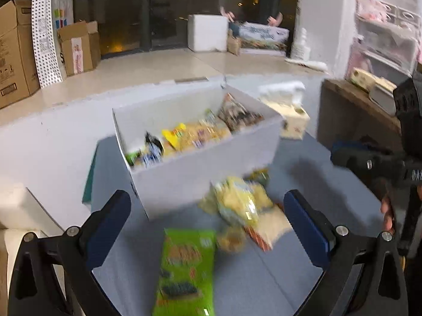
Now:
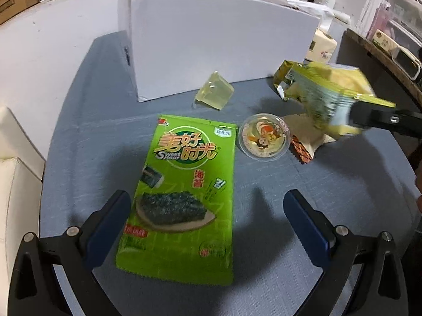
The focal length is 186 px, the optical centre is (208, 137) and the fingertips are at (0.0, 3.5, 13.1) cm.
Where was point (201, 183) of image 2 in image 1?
[194, 275]
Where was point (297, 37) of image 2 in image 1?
[262, 144]
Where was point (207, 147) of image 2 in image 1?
[197, 253]
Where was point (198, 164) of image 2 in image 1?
[192, 265]
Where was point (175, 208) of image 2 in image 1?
[181, 290]
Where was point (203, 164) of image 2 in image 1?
[195, 264]
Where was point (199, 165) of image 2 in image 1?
[192, 265]
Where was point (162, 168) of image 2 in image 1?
[171, 269]
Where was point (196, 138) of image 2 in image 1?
[189, 248]
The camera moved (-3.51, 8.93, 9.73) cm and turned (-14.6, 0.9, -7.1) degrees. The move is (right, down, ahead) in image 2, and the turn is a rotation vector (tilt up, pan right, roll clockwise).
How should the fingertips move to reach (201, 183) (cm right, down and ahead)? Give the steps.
In image 1: (194, 275)
Lens distortion: too large to triangulate
Depth ≈ 13.5 cm
Right of the camera = (x - centre x) * depth / focal length = (201 - 208) * 13.5 / 186 = -0.5 cm
Down from the camera = (y - centre y) * depth / focal length = (183 - 137) * 13.5 / 186 = 3.3 cm
From the fingertips = (right, down, depth) - fingertips = (-0.5, 3.3, 13.5) - (0.0, 3.5, 13.1) = (-0.5, -0.2, 0.4) cm
Would closing now pinch that exact spot? yes
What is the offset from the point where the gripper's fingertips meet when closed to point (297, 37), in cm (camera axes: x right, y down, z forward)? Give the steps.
In image 1: (262, 144)
Lens distortion: too large to triangulate
Depth ≈ 22.7 cm
Right of the camera ≈ 13.3 cm
Down from the camera ≈ -15.1 cm
From the fingertips = (right, down, depth) - fingertips = (13.3, -15.1, 22.7) - (0.0, 3.5, 13.1) = (13.3, -18.6, 9.6) cm
Would closing now pinch that exact spot? no
